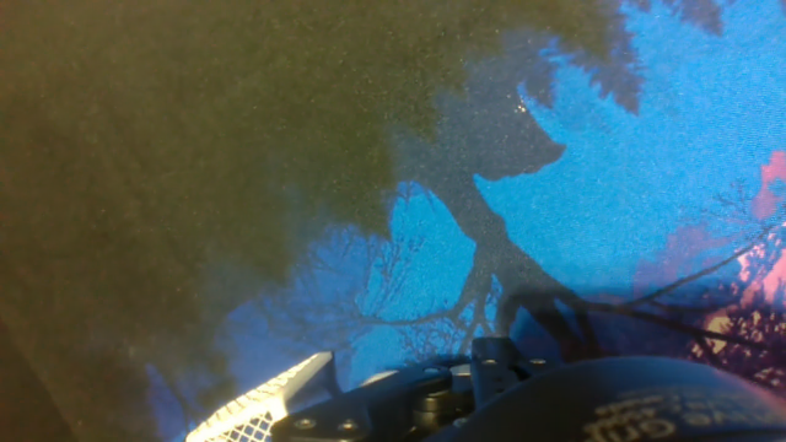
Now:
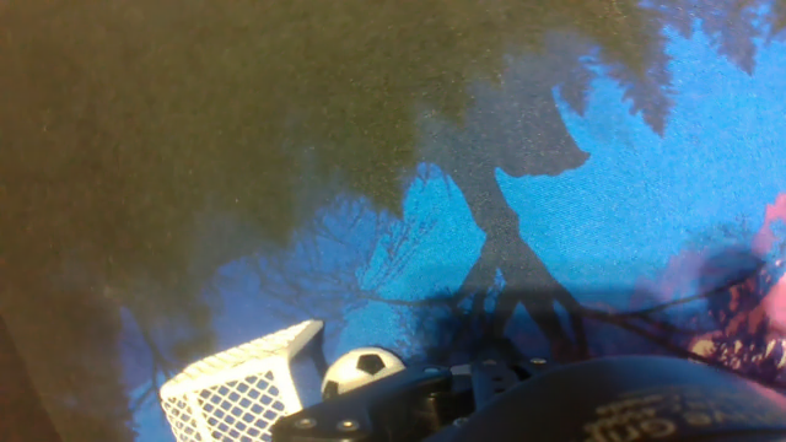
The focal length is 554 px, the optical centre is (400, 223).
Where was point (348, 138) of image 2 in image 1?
[327, 170]
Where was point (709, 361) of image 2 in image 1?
[727, 338]
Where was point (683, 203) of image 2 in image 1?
[671, 178]
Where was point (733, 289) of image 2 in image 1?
[742, 258]
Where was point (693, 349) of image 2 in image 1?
[708, 327]
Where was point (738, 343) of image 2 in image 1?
[757, 314]
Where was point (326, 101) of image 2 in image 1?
[301, 138]
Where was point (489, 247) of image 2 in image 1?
[480, 254]
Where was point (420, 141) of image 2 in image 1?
[396, 161]
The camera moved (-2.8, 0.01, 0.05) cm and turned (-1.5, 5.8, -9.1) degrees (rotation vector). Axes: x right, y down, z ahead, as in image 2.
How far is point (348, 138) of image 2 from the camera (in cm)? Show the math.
Match in image 1: (327, 170)
Lens distortion: small
Corrected for the turn = (327, 170) rotated by (1.5, -5.8, 9.1) degrees = (280, 139)
Disparity in x = 280 - 348 = -68 px
Pixels from centre = 280 - 400 = -120 px
Depth = (focal length × move right - pixels from centre × move ahead) / disparity = (554 × (-2.8) - (-120) × 0.05) / (-68) = (-1551.2 - (-6)) / (-68) = -1545.2 / (-68) = 22.7 cm
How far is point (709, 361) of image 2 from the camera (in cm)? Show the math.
Match in image 1: (727, 338)
Lens distortion: small
Corrected for the turn = (727, 338) rotated by (1.5, -5.8, 9.1) degrees = (635, 361)
Disparity in x = 635 - 709 = -74 px
Pixels from centre = 635 - 400 = 235 px
Depth = (focal length × move right - pixels from centre × move ahead) / disparity = (554 × (-2.8) - 235 × 0.05) / (-74) = (-1551.2 - 11.75) / (-74) = -1562.95 / (-74) = 21.1 cm
